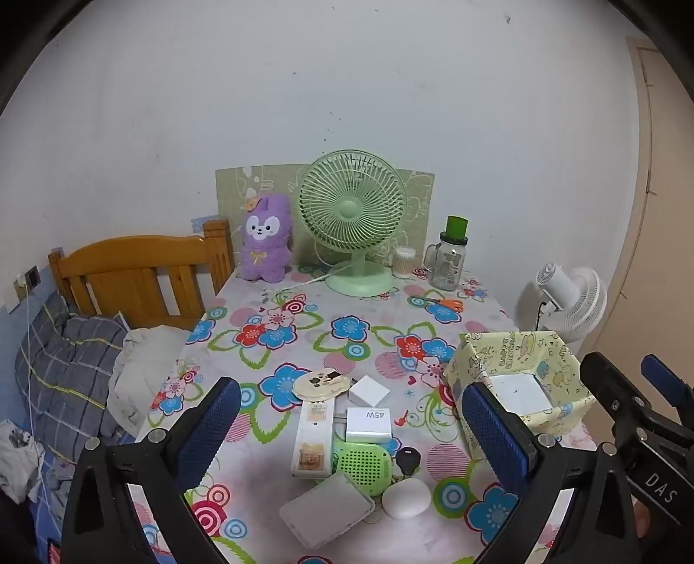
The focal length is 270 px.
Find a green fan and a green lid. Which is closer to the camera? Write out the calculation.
Green fan: at (352, 200), depth ≈ 45.8 cm
Green lid: at (456, 226), depth ≈ 57.9 cm
Comparison: 45.8 < 57.9
Closer to the camera: green fan
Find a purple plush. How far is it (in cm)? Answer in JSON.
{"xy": [266, 255], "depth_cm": 61.7}
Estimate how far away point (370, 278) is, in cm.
64.5
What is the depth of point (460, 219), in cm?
58.0
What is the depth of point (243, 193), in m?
0.63
